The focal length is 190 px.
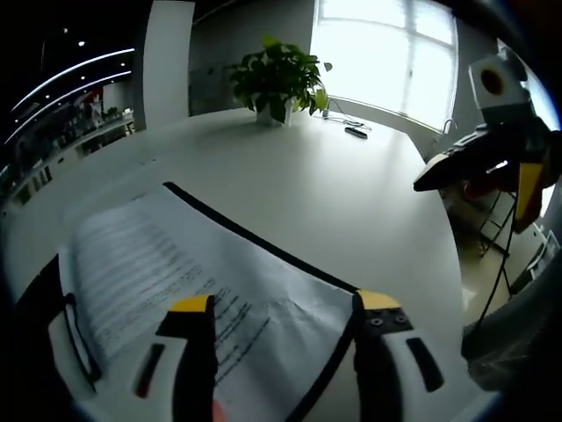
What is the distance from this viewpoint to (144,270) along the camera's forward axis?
0.408 ft

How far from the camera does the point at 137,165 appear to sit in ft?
1.051

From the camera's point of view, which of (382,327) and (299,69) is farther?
(299,69)

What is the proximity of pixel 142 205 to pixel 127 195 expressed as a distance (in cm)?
7.3

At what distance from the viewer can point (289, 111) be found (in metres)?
0.611

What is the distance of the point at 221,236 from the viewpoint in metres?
0.173

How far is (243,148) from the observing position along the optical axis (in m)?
0.408

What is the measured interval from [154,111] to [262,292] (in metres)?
2.810

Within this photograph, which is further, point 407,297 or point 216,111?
point 216,111

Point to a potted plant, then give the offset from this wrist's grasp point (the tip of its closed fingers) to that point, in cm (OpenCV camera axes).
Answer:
[277,79], offset (-2.5, -48.8, 38.2)

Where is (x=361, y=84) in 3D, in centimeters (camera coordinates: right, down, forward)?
(89.1, -144.3, 162.7)

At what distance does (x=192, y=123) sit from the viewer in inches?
26.84

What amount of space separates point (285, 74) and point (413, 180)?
1.557 ft

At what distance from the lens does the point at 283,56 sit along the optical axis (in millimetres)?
482

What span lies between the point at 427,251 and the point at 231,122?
754 mm

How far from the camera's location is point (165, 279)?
0.404 feet

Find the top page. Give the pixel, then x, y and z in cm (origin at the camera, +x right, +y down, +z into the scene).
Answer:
(168, 265), at (-10.2, 4.8, 13.5)

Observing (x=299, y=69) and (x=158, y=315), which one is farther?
(x=299, y=69)

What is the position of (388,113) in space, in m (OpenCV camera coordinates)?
(1.151, -1.063, 1.591)
